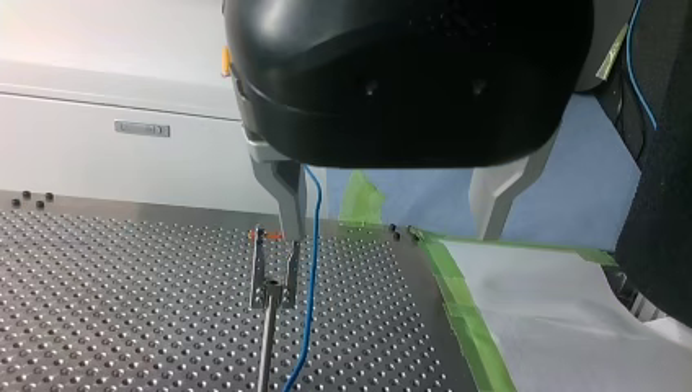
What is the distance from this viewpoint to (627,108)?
3.546ft

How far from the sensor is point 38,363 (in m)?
0.414

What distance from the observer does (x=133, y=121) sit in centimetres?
112.5

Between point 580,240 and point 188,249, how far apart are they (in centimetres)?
68.4

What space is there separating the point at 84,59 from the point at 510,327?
1.253 meters

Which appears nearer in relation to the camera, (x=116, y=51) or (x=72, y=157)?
(x=72, y=157)

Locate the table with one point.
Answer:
[98,286]

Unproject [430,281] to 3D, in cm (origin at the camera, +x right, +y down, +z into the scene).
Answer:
(10.2, 9.1, 64.3)

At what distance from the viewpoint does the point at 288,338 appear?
0.494 meters

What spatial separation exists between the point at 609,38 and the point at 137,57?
1159 millimetres

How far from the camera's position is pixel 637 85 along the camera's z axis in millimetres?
1058

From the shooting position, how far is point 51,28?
49.16 inches

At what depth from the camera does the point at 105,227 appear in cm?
64.6

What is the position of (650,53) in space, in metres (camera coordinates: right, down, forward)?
(0.619, -0.328, 1.029)

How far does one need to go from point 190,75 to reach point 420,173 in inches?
28.39

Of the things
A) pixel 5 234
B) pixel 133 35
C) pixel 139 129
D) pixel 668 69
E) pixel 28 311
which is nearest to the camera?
pixel 28 311

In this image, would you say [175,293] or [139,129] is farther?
[139,129]

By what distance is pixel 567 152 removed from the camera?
3.487ft
